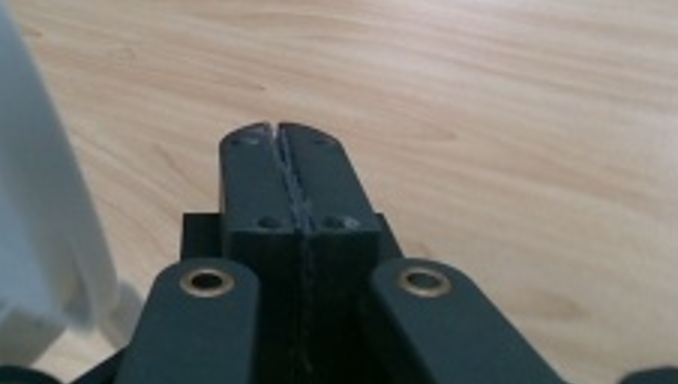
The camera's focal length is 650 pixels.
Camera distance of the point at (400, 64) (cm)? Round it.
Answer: 33 centimetres from the camera.
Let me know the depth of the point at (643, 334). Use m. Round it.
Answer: Close to 0.22 metres.
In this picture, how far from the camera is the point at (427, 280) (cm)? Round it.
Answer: 8 centimetres from the camera.
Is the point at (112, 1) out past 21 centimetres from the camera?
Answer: yep
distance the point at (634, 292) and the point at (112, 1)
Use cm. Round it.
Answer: ~34 centimetres
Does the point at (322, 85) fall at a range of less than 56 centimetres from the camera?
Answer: yep
